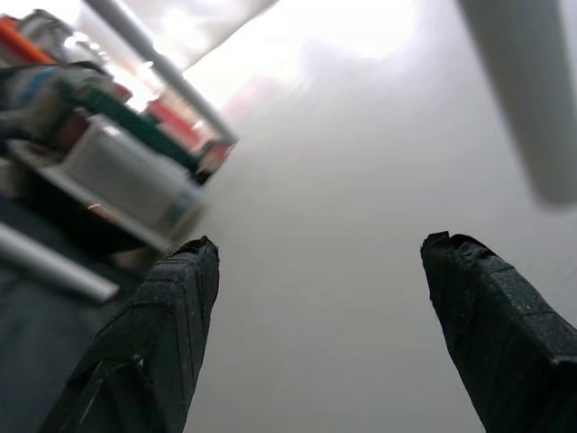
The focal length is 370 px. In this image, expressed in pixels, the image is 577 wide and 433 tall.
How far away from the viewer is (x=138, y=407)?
6.0cm

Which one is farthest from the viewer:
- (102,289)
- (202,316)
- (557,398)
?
(102,289)

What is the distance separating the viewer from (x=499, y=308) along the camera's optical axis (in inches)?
2.76

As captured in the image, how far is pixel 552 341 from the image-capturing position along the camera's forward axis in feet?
0.199

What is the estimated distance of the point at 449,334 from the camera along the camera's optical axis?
0.089 m

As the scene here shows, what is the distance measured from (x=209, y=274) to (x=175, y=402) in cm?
3.4

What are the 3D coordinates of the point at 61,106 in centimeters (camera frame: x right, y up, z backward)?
(-49.4, 22.9, -79.1)

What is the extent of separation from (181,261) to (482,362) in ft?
0.230

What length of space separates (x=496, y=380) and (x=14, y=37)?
3.747ft

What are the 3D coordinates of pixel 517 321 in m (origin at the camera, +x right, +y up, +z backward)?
(0.041, -0.020, -0.065)

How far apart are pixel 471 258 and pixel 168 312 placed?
0.066 m

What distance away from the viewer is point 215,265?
10.3cm

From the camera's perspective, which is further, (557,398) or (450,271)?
(450,271)

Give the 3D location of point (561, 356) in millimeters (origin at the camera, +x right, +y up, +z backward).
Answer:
(44, -23, -59)

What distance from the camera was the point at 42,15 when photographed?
0.890 meters

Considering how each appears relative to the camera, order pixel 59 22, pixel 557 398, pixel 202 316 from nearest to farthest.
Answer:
pixel 557 398 < pixel 202 316 < pixel 59 22

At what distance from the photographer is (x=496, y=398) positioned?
72mm

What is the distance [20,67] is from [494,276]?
1.072 meters

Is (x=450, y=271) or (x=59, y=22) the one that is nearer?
(x=450, y=271)

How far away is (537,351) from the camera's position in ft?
0.200

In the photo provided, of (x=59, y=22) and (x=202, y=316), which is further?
(x=59, y=22)

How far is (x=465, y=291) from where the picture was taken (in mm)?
81
